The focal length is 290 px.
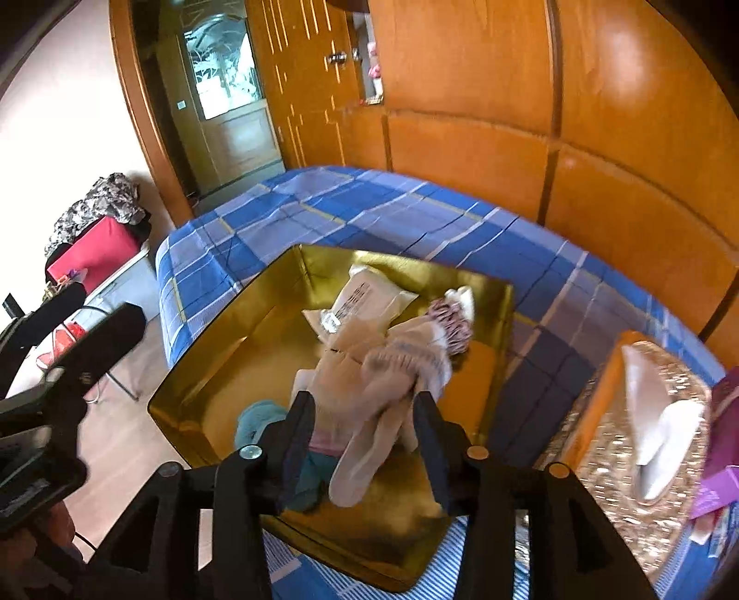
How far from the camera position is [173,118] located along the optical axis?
1.959 metres

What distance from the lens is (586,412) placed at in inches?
4.96

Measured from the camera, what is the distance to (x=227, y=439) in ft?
0.802

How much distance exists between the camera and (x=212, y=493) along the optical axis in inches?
2.43

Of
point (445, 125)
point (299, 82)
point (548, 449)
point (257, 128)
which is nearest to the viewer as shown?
point (548, 449)

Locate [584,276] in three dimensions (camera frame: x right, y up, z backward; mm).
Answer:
(315, 64, -309)

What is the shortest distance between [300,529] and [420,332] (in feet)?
0.643

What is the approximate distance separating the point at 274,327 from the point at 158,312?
4.478ft

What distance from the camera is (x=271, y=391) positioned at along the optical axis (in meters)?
0.276

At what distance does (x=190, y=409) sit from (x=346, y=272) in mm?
250

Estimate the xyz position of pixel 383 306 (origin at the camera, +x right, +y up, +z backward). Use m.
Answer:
(0.021, 0.016, -0.285)

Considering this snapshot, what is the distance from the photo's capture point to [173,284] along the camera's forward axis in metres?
0.450

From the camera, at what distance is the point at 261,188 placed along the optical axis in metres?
0.709

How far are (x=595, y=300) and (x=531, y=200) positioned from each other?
0.226 meters

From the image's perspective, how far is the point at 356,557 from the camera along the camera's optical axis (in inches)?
6.23

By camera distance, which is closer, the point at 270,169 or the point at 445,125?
the point at 445,125

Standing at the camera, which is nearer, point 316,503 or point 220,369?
point 316,503

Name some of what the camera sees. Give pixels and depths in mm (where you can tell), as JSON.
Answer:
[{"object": "beige knitted sock", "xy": [369, 369], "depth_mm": 179}, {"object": "glittery tissue box", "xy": [647, 424]}, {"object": "gold tray", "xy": [221, 364], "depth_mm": 300}]
